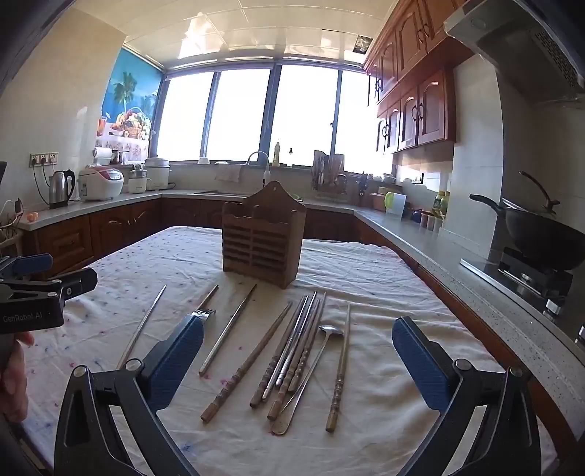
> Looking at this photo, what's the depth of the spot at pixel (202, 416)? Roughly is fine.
About 5 inches.
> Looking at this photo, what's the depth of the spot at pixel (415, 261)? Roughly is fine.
About 23 inches.
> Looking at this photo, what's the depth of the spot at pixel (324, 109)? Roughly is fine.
About 75 inches.
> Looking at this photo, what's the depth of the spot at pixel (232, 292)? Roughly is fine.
About 14 inches.
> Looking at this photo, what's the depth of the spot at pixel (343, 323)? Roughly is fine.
About 12 inches.
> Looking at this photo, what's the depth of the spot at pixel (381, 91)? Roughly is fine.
About 51 inches.
